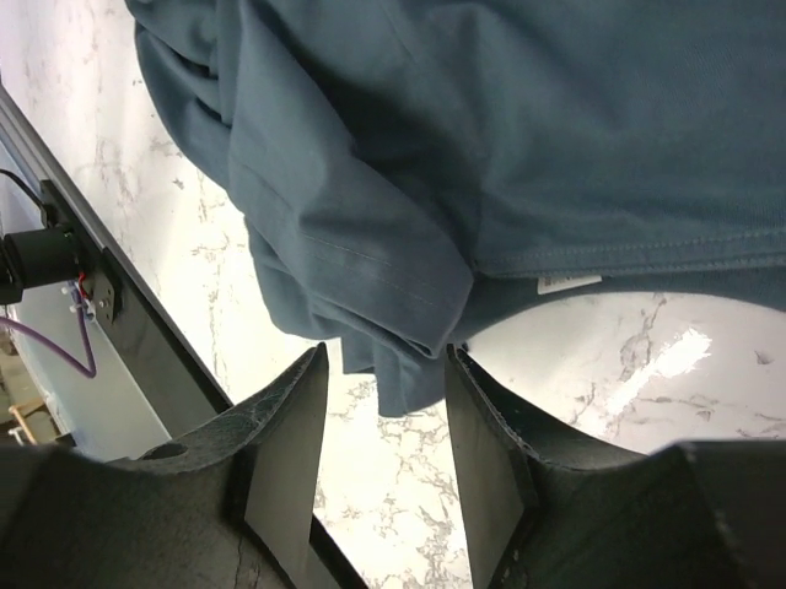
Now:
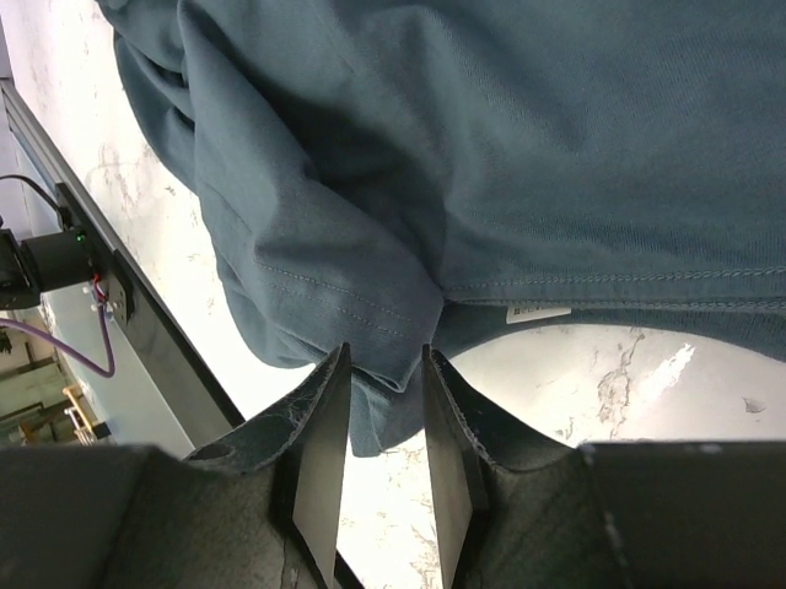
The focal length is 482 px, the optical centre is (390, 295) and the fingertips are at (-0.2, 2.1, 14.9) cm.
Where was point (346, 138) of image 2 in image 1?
[391, 122]
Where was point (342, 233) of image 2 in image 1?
[381, 210]
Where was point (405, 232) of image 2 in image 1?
[439, 213]
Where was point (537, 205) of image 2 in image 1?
[573, 183]
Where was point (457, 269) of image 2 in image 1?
[492, 245]
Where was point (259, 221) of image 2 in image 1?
[303, 195]
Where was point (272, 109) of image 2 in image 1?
[321, 93]
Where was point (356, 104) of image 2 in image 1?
[407, 89]
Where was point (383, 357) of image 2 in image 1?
[418, 324]
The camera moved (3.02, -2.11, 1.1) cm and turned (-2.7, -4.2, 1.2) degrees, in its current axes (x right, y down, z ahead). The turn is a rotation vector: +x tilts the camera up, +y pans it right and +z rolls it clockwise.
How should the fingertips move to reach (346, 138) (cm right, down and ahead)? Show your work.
Match in image 1: (391, 122)
Lens distortion: small
With the camera's turn undone = (391, 122) rotated by (2.7, 4.2, -1.2) degrees = (423, 95)
Disparity in x = 423 − 346 = 77 px
Pixels from centre = 423 − 390 = 33 px
Depth = (focal length × move right − pixels from centre × move ahead) ÷ disparity = (482 × 3.02 − 33 × 1.1) ÷ 77 = (1455.64 − 36.3) ÷ 77 = 1419.34 ÷ 77 = 18.4 cm
Right of the camera = (x − centre x) × depth ÷ focal length = (346 − 390) × 18.4 ÷ 482 = -1.7 cm
Down from the camera = (y − centre y) × depth ÷ focal length = (138 − 295) × 18.4 ÷ 482 = -6.0 cm
From the fingertips = (right, down, depth) − fingertips = (-1.7, -6.0, 18.4) − (-0.2, 2.1, 14.9) = (-1.5, -8.1, 3.5) cm
Between the fingers? no
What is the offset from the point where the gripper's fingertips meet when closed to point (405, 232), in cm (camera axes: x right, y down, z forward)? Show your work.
Match in image 1: (439, 213)
Lens distortion: small
With the camera's turn undone = (439, 213) rotated by (2.7, 4.2, -1.2) degrees = (474, 187)
Disparity in x = 474 − 405 = 69 px
Pixels from centre = 474 − 390 = 84 px
Depth = (focal length × move right − pixels from centre × move ahead) ÷ disparity = (482 × 3.02 − 84 × 1.1) ÷ 69 = (1455.64 − 92.4) ÷ 69 = 1363.24 ÷ 69 = 19.8 cm
Right of the camera = (x − centre x) × depth ÷ focal length = (405 − 390) × 19.8 ÷ 482 = 0.6 cm
Down from the camera = (y − centre y) × depth ÷ focal length = (232 − 295) × 19.8 ÷ 482 = -2.6 cm
From the fingertips = (right, down, depth) − fingertips = (0.6, -2.6, 19.8) − (-0.2, 2.1, 14.9) = (0.8, -4.7, 4.9) cm
Between the fingers? no
